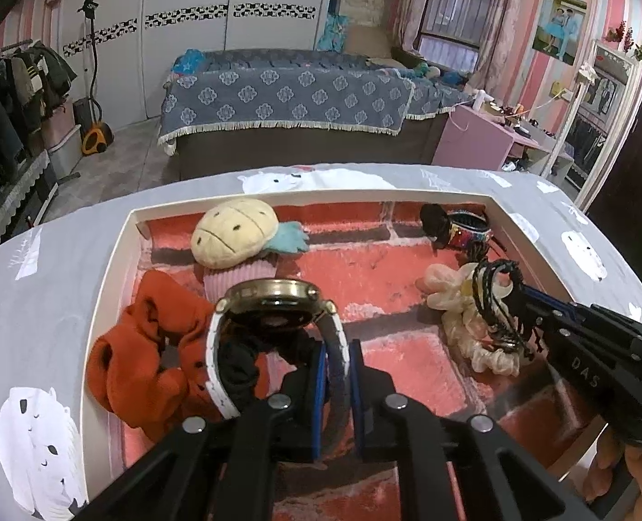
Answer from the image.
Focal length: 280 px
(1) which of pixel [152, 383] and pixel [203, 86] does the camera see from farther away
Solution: pixel [203, 86]
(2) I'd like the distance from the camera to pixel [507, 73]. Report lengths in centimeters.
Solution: 153.2
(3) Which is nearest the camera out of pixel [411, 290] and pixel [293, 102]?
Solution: pixel [411, 290]
